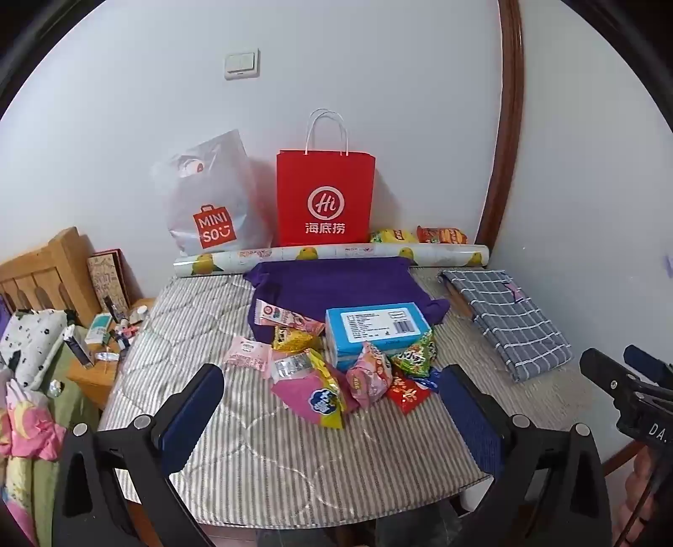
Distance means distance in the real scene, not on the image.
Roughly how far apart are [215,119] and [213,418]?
662 millimetres

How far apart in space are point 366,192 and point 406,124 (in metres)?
0.26

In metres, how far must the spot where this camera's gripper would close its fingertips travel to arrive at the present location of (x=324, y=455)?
0.22

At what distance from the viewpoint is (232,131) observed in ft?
1.47

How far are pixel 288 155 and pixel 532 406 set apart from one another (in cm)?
69.1

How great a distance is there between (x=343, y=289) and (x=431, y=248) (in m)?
0.28

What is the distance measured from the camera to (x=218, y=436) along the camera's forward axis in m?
0.28

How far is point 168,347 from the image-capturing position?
0.39m

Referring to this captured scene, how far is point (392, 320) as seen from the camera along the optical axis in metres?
0.40

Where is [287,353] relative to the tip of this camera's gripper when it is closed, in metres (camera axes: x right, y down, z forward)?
(-0.065, 0.055, 0.238)

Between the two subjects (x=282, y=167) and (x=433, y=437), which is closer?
(x=433, y=437)

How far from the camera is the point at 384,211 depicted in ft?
2.43

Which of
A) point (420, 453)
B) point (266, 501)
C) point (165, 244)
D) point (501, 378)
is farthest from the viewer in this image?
point (165, 244)

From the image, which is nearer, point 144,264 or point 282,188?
point 282,188

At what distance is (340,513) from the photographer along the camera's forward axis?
0.686ft

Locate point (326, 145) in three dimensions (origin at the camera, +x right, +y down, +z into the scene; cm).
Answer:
(-1.4, -38.6, 60.1)

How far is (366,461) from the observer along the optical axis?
0.27 meters

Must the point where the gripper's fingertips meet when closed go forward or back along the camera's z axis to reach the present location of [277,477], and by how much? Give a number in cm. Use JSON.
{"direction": "forward", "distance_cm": 11.1}

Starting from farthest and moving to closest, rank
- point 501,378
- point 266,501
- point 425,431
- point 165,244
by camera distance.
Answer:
point 165,244 → point 501,378 → point 425,431 → point 266,501

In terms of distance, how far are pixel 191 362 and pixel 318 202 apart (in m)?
0.44

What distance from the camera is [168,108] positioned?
446 mm

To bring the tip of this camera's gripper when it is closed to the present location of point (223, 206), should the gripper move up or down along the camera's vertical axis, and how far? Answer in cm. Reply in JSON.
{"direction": "up", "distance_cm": 22.6}

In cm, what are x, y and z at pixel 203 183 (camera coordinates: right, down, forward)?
(-27.1, -23.2, 46.4)

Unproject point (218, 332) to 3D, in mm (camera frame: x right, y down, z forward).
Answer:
(-206, 72, 436)

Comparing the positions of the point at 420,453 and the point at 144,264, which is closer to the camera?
the point at 420,453

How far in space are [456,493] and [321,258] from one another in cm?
53.6

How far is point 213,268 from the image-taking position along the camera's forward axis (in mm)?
560
